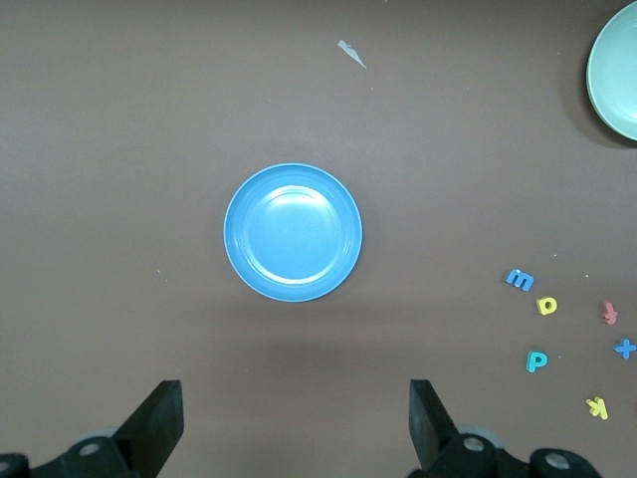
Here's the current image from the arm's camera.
What's the distance between the surface at <439, 210> and the surface at <471, 39>?
Answer: 24.9 cm
If I'm looking through this camera, how far away is the surface at <133, 79>?
Answer: 56.6 cm
I'd like the distance from the camera to the surface at <471, 39>.
Answer: 55.0 cm
